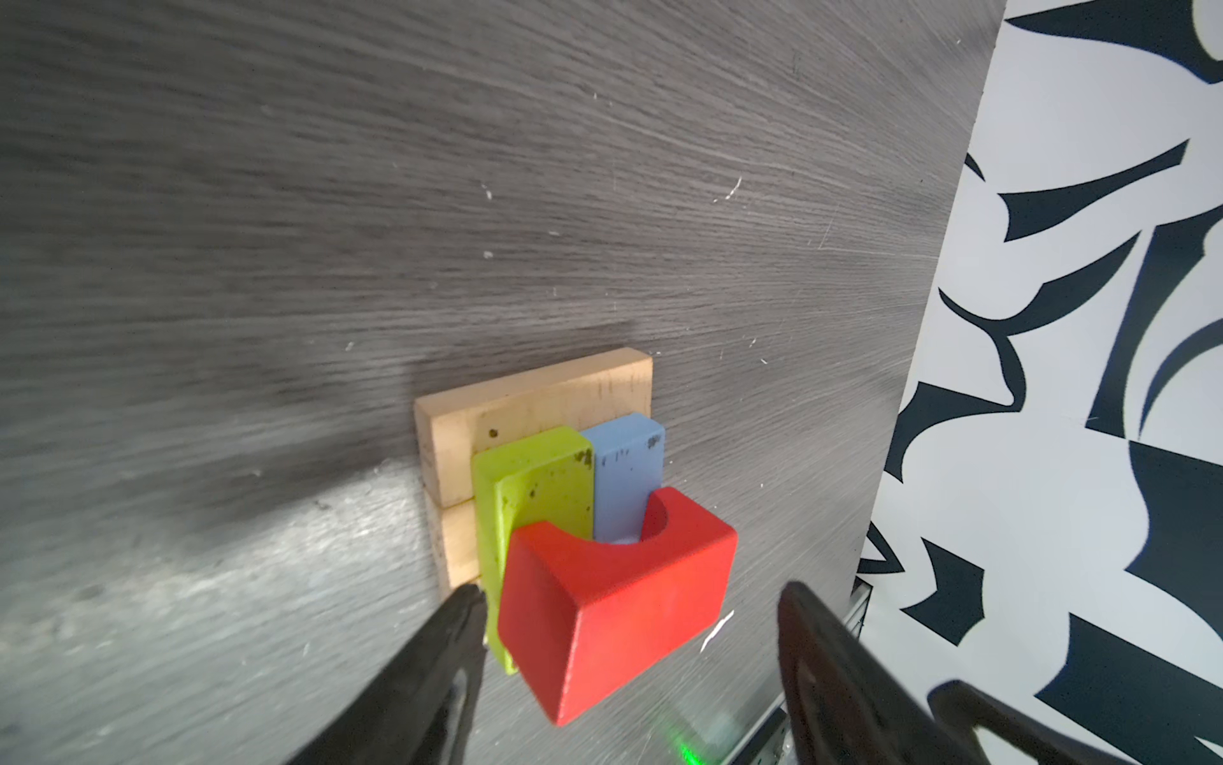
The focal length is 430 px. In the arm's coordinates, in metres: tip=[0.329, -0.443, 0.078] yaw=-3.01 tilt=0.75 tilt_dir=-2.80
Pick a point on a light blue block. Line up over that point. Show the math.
Light blue block: at (622, 470)
Spot straight below the gripper: (621, 610)
Gap right in the image ~ 0.026 m
Gap up in the image ~ 0.010 m
Image right, in the arm's axes = (cos(yaw), sin(yaw)) = (cos(-3.01), sin(-3.01)) = (-0.991, -0.131)
Image up, in the arm's axes = (-sin(yaw), cos(yaw)) = (0.131, -0.991)
Move = gap right * image right + gap up * image up = 0.026 * (-0.991, -0.131) + 0.010 * (0.131, -0.991) = (-0.024, -0.013) m
New position = tip + move = (0.329, -0.443) + (-0.024, -0.013) = (0.305, -0.456) m
Length of the move = sqrt((-0.024)**2 + (-0.013)**2) = 0.027 m
Lined up before the move (within 0.02 m)? 0.027 >= 0.02, so no
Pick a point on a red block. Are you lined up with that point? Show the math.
Red block: at (615, 597)
Spot straight below the gripper: (621, 610)
Gap right in the image ~ -0.001 m
Gap up in the image ~ 0.004 m
Image right, in the arm's axes = (cos(yaw), sin(yaw)) = (cos(-3.01), sin(-3.01)) = (-0.991, -0.131)
Image up, in the arm's axes = (-sin(yaw), cos(yaw)) = (0.131, -0.991)
Move = gap right * image right + gap up * image up = -0.001 * (-0.991, -0.131) + 0.004 * (0.131, -0.991) = (0.002, -0.004) m
New position = tip + move = (0.329, -0.443) + (0.002, -0.004) = (0.331, -0.447) m
Length of the move = sqrt(0.002**2 + (-0.004)**2) = 0.004 m
Lined up (within 0.02 m)? 0.004 < 0.02, so yes
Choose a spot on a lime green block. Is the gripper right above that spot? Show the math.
Lime green block: at (542, 489)
Spot straight below the gripper: (621, 610)
Gap right in the image ~ 0.000 m
Gap up in the image ~ 0.014 m
Image right, in the arm's axes = (cos(yaw), sin(yaw)) = (cos(-3.01), sin(-3.01)) = (-0.991, -0.131)
Image up, in the arm's axes = (-sin(yaw), cos(yaw)) = (0.131, -0.991)
Move = gap right * image right + gap up * image up = 0.000 * (-0.991, -0.131) + 0.014 * (0.131, -0.991) = (0.002, -0.014) m
New position = tip + move = (0.329, -0.443) + (0.002, -0.014) = (0.331, -0.457) m
Length of the move = sqrt(0.002**2 + (-0.014)**2) = 0.014 m
Lined up (within 0.02 m)? 0.014 < 0.02, so yes
